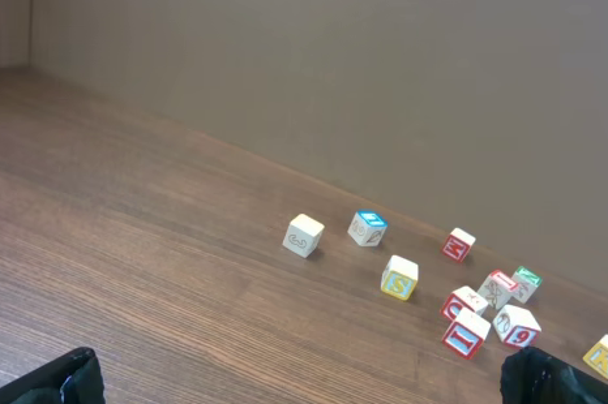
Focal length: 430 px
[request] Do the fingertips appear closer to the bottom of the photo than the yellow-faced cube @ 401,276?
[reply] Yes.
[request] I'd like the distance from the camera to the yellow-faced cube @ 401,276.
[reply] From the viewpoint of this photo, the yellow-faced cube @ 401,276 is 432 mm away.
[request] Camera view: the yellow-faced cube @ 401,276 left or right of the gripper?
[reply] With the gripper as reference, the yellow-faced cube @ 401,276 sits to the right.
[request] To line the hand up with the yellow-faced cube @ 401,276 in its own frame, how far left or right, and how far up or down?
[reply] The in-plane displacement from the gripper axis to the yellow-faced cube @ 401,276 amounts to 92 mm right and 170 mm down.
